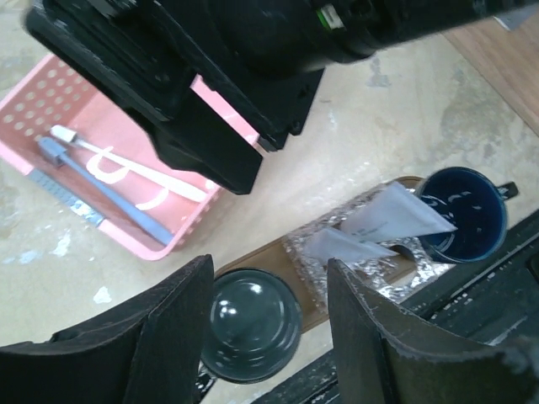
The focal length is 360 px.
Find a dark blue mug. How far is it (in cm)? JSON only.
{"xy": [457, 191], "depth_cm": 36.7}
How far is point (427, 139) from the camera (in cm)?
46.3
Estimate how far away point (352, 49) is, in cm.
11.2
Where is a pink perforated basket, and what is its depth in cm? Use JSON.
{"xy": [53, 98], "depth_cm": 37.6}
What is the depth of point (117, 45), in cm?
11.1
